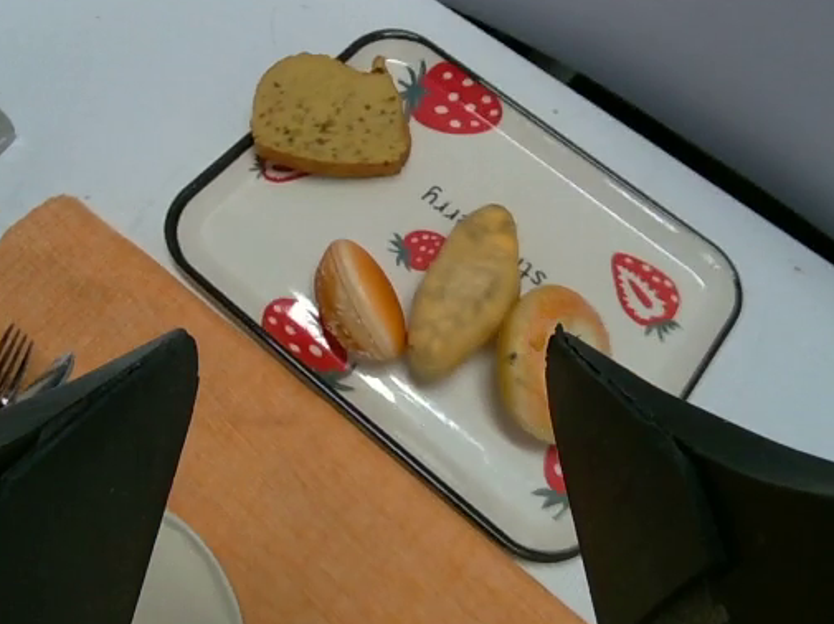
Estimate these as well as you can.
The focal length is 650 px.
> How wide is the long roll, for grasping purposes? Round it. Write numbers in words.
Six centimetres
> What is the length of the long roll at its widest or tallest, whichever is longer? Round it. Write numbers in words.
Thirteen centimetres
> what is distance between the long roll at (464,289) and the strawberry tray at (696,258)
Round it. Write numbers in words.
Nineteen centimetres
> How far back from the lens is the long roll? Round it. Write numbers in words.
Forty-one centimetres
